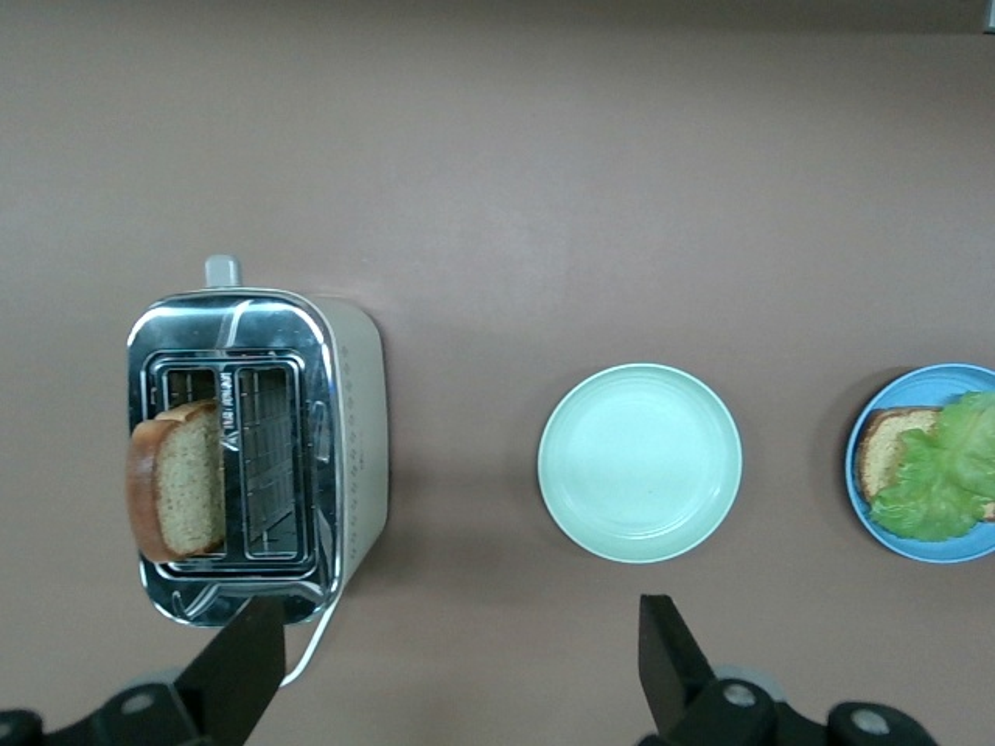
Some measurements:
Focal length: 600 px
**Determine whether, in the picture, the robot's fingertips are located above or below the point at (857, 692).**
above

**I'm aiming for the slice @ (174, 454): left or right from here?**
left

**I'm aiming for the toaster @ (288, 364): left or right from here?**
left

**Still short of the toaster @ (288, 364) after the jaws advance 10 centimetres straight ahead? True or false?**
true

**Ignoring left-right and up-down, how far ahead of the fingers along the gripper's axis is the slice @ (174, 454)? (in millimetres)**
about 235 millimetres

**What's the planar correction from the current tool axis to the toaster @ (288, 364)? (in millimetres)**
left: 140 millimetres, then up: 51 millimetres

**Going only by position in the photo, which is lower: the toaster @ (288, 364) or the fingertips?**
the fingertips

